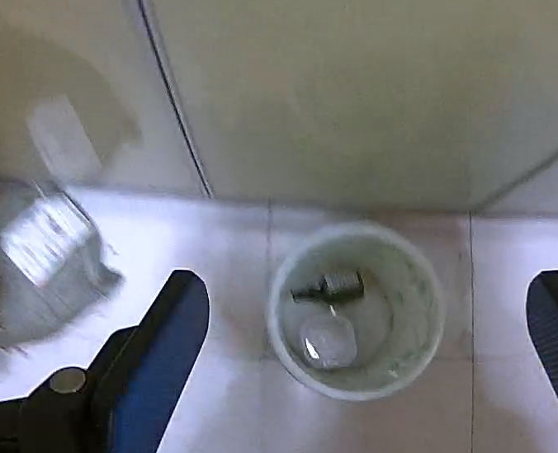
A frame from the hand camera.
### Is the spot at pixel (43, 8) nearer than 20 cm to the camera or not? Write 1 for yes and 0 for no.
0

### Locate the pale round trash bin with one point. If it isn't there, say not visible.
(355, 311)

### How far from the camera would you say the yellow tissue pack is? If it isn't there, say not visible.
not visible

